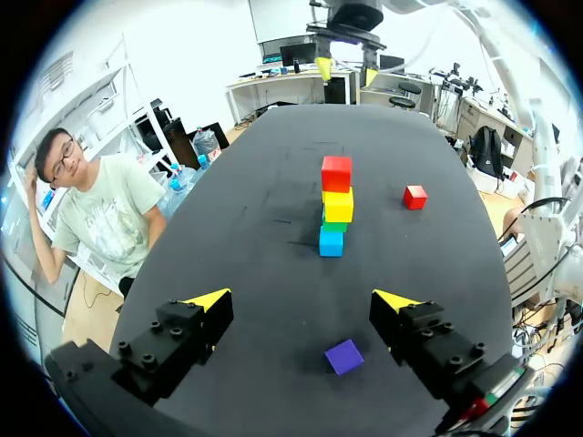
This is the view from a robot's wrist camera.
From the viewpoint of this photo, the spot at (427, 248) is 242 millimeters away.
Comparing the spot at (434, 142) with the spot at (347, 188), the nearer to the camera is the spot at (347, 188).
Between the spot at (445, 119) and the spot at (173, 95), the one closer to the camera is the spot at (173, 95).
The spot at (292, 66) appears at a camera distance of 1893 millimeters.
